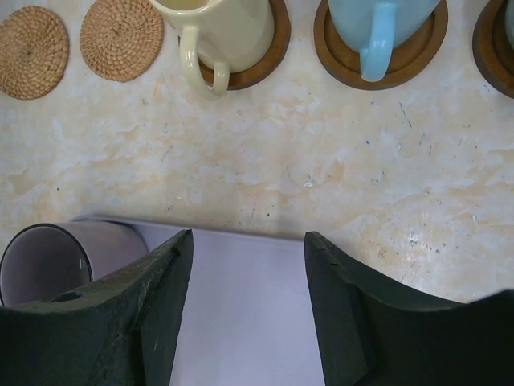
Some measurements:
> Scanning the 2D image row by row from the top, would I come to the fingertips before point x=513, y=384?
yes
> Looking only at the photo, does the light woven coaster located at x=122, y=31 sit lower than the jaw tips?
no
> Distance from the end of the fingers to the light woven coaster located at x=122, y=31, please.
0.296 m
